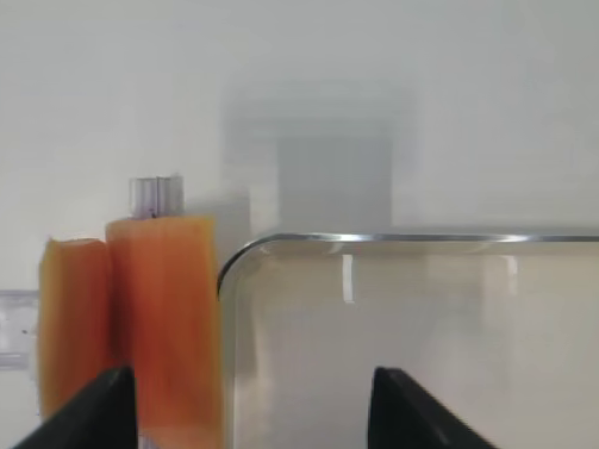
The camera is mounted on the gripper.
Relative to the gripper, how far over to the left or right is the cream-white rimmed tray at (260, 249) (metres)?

Looks like 0.005 metres right.

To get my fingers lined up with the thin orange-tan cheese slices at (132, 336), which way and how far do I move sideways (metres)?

Just about 0.044 metres left.

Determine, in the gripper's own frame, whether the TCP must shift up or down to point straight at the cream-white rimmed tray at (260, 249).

Move the gripper down.

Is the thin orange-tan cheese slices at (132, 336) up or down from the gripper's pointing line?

It's down in the gripper's frame.

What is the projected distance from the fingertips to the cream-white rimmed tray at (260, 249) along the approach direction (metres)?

0.141 metres forward.

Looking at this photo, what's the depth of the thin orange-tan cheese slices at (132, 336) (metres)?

About 0.218 metres.

